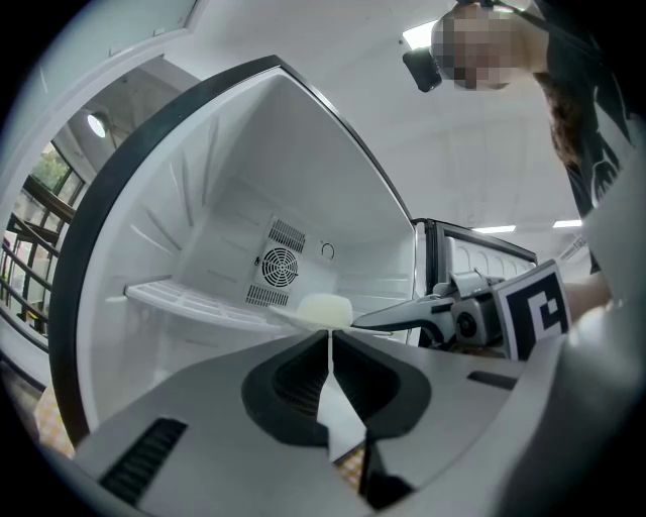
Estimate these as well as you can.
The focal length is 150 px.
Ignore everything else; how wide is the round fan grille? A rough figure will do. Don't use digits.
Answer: Eight centimetres.
